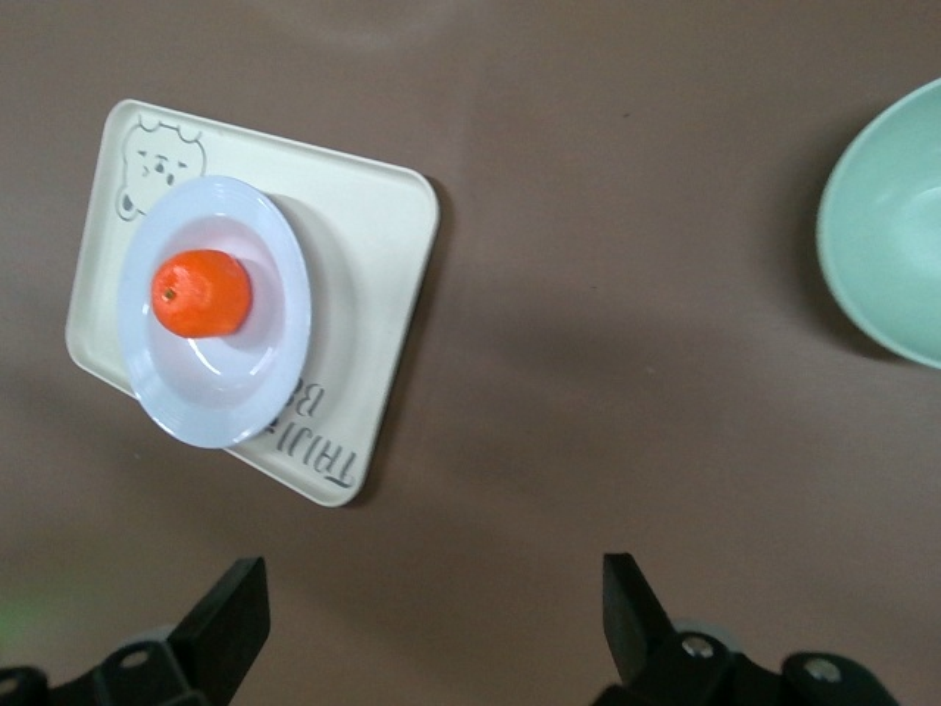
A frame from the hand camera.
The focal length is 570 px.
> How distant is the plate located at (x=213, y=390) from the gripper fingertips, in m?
0.395 m
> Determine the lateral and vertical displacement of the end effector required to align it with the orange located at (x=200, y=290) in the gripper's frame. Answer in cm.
left: 20.2 cm and up: 7.7 cm
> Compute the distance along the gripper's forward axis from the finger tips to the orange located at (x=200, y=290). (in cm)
29.7 cm
